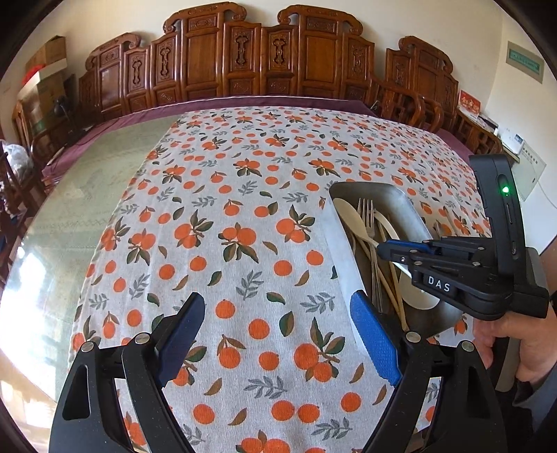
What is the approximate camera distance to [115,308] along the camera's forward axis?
19.4 cm

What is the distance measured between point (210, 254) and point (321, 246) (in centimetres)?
13.9

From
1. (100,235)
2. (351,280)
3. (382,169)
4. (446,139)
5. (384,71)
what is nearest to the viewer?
(351,280)

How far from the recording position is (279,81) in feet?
3.36

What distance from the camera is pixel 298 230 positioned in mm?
280

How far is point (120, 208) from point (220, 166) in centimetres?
20.0

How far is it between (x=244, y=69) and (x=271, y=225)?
119.3 centimetres

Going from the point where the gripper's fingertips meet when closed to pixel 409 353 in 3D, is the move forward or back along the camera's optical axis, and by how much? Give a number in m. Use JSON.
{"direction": "back", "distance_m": 0.068}

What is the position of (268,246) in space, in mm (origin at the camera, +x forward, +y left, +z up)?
(264, 12, -12)

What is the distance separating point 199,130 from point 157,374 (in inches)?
21.80

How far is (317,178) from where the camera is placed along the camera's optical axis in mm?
357

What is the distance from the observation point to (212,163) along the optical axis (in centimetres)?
37.5

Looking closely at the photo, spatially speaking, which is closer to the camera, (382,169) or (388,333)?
(388,333)

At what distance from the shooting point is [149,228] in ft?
0.90

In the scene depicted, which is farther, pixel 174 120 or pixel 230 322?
pixel 174 120

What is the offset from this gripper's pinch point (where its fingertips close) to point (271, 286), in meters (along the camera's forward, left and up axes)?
(0.101, 0.007, -0.019)

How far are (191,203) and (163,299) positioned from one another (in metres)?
0.15

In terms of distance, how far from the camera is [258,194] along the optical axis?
0.32m

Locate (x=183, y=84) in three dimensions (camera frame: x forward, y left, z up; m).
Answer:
(0.974, 0.581, 0.937)

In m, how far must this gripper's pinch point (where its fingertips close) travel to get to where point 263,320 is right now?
0.09

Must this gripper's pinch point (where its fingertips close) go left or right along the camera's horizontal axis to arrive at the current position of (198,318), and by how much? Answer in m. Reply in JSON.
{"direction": "left", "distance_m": 0.043}

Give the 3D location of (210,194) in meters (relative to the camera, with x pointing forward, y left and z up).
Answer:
(0.321, 0.107, 0.067)

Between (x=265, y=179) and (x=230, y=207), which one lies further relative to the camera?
(x=265, y=179)

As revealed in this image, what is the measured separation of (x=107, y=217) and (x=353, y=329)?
405mm

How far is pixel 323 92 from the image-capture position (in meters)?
1.07

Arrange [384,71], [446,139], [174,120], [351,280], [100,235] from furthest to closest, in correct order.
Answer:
[384,71], [446,139], [174,120], [100,235], [351,280]

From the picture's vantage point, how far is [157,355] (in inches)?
2.55
